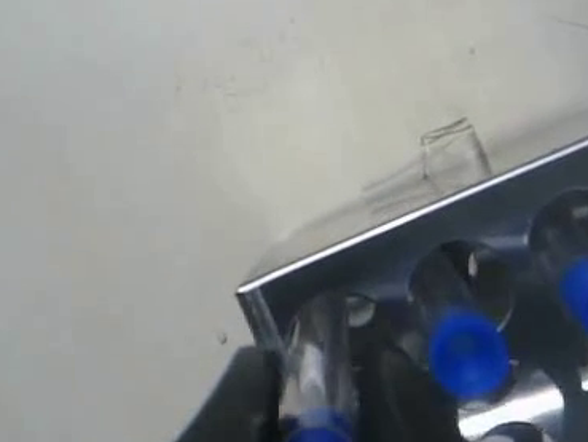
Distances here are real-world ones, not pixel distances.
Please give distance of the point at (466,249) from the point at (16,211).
0.148 metres
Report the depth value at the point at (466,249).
0.156 metres
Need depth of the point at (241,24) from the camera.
0.240 metres
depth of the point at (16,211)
0.244 metres
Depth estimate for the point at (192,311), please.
0.243 metres
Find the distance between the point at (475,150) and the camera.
0.238 metres
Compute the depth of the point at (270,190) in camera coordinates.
0.241 metres
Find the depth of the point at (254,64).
0.240 metres
